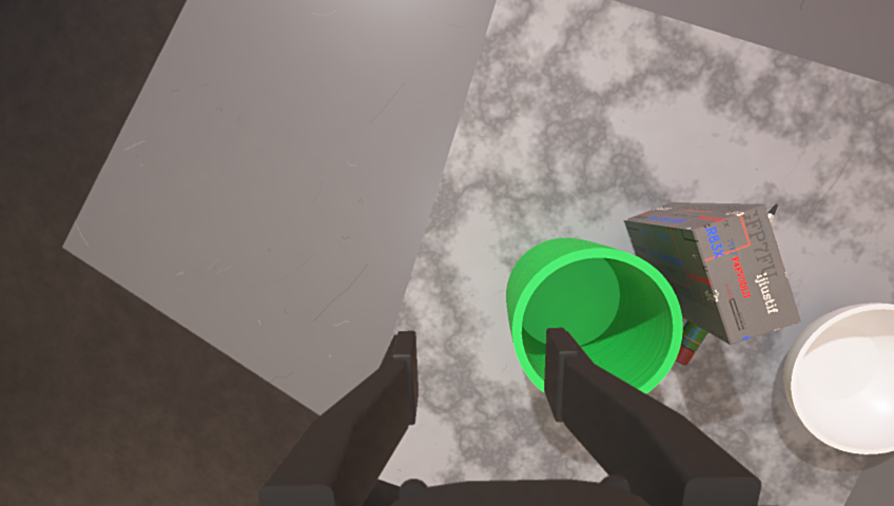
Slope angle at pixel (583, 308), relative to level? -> 0°
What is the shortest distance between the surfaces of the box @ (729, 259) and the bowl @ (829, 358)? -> 6.0 centimeters
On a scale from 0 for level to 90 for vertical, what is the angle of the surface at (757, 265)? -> 0°
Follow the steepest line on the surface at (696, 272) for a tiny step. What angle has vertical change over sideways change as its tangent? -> 90°
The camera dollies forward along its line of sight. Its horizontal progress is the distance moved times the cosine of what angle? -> 82°
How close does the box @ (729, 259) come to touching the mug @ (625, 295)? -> 1.2 centimeters
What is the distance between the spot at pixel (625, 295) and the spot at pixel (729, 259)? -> 9.2 centimeters
